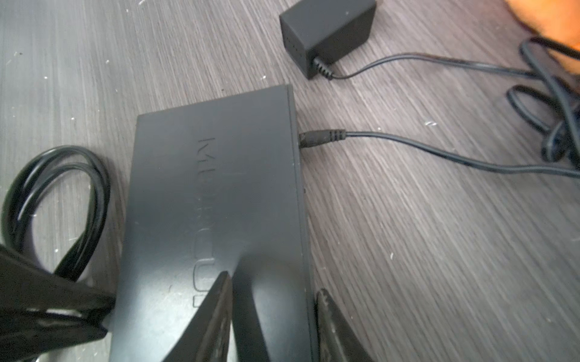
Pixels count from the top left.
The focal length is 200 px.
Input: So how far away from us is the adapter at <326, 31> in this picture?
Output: The range from the camera to the adapter at <326, 31> is 0.118 m.
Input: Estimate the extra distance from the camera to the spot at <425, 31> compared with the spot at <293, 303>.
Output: The extra depth of the spot at <425, 31> over the spot at <293, 303> is 0.053 m.
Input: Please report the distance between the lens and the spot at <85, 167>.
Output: From where the picture was taken, the spot at <85, 167> is about 0.156 m away.
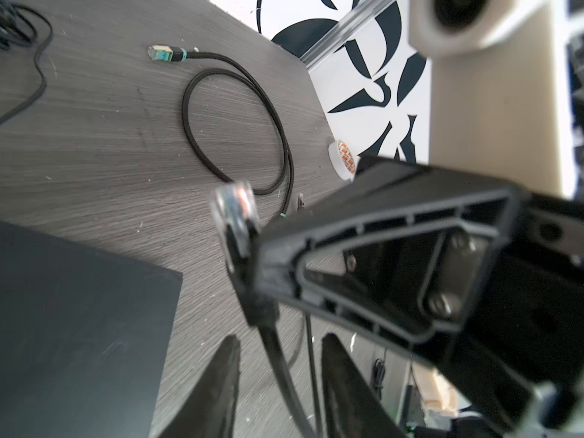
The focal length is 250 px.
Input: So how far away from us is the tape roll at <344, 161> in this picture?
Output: The range from the camera to the tape roll at <344, 161> is 0.574 m.
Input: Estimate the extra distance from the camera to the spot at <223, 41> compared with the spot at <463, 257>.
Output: The extra depth of the spot at <223, 41> over the spot at <463, 257> is 0.294 m.
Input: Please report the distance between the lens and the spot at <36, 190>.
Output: From where the picture was taken, the spot at <36, 190> is about 0.147 m away.
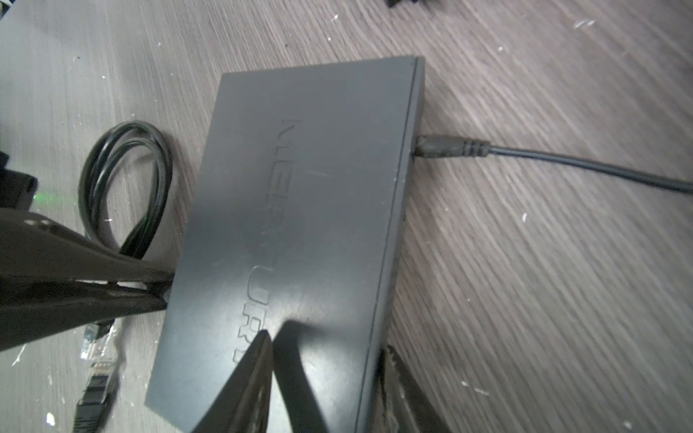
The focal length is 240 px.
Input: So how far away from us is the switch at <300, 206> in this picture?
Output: The range from the camera to the switch at <300, 206> is 0.105 m.
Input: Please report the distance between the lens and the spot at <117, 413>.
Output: From where the picture was taken, the spot at <117, 413> is about 0.156 m away.
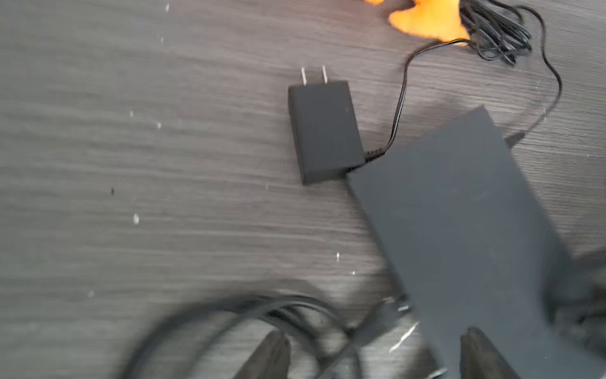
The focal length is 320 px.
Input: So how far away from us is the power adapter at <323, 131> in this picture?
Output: The range from the camera to the power adapter at <323, 131> is 0.181 m.
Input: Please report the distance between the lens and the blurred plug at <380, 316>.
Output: From where the picture was taken, the blurred plug at <380, 316> is about 0.175 m away.
